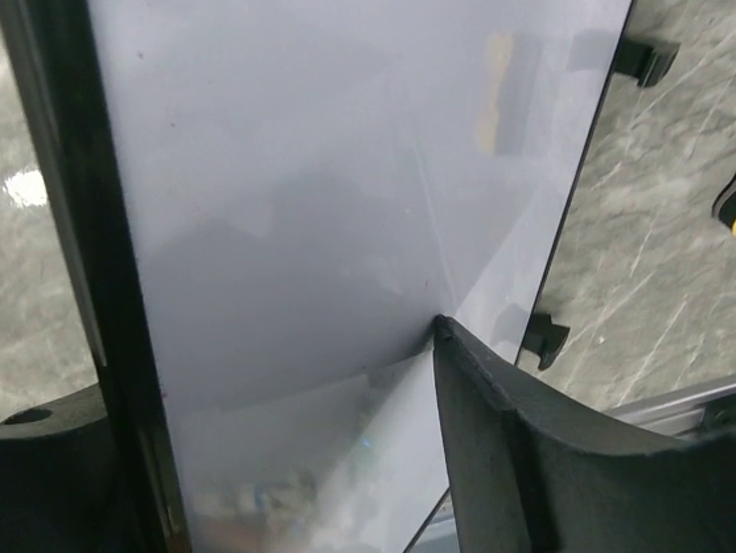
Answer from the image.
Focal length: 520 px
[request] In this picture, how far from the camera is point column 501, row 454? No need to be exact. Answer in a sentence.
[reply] The camera sees point column 501, row 454 at a depth of 8cm.
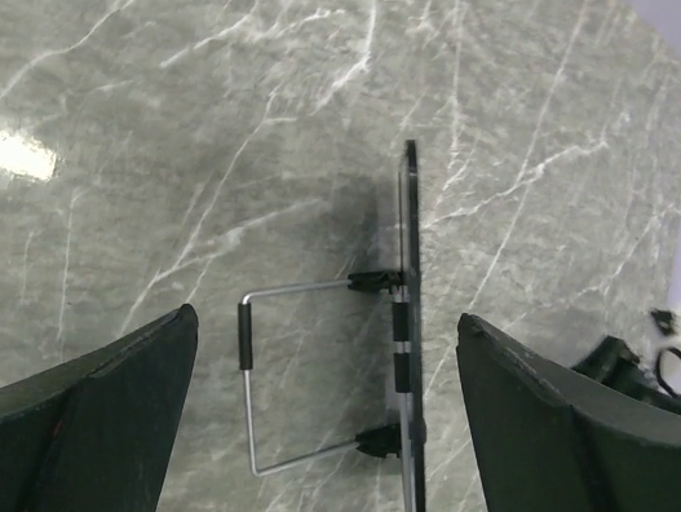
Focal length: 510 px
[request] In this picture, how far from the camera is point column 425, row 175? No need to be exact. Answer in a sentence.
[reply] The camera sees point column 425, row 175 at a depth of 49cm.
